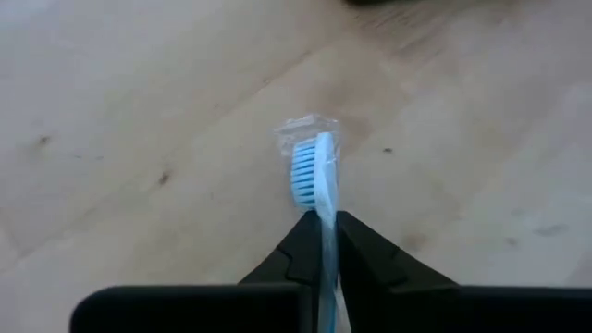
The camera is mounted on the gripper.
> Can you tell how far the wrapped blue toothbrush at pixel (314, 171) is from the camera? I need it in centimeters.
11 centimeters from the camera.
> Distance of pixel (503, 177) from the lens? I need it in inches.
The camera is 5 inches from pixel (503, 177).
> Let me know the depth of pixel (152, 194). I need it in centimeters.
Close to 11 centimeters.
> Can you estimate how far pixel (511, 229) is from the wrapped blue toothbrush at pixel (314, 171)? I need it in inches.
My estimate is 3 inches.
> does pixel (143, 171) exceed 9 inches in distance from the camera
nope
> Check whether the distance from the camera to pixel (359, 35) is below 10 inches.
yep
